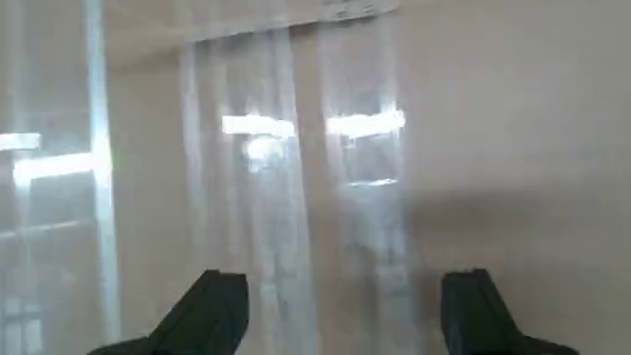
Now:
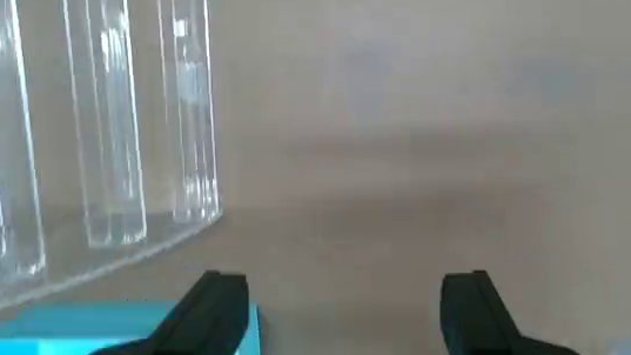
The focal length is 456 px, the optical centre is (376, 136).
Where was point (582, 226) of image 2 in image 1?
out of view
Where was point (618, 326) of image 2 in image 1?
out of view
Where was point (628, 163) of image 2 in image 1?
out of view
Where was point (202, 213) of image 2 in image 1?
out of view
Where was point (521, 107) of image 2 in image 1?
out of view
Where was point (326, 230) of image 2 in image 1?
out of view
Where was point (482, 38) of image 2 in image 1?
out of view
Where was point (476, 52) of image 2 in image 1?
out of view
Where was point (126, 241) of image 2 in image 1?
out of view
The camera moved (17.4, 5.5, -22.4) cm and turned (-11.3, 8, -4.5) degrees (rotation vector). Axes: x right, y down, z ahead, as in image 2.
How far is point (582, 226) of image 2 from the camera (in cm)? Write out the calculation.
Match in image 1: out of view, so can't triangulate
Estimated depth ≈ 55.9 cm
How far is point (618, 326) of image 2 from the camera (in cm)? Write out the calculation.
Match in image 1: out of view, so can't triangulate
Estimated depth ≈ 57.6 cm
